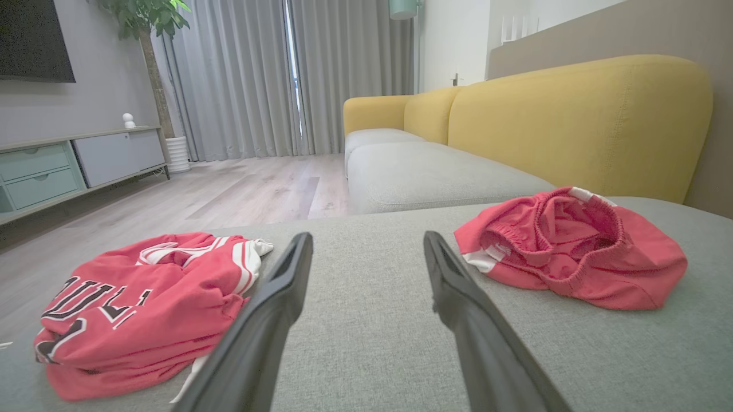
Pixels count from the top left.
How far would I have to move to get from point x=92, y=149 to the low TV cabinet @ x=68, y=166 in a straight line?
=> 0.21 m.
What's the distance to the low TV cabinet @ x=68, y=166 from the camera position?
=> 1.62 m.
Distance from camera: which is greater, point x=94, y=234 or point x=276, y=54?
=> Point x=276, y=54.
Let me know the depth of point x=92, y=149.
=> 1.77 m.
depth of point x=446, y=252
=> 0.09 m.
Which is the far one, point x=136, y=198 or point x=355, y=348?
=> Point x=136, y=198.
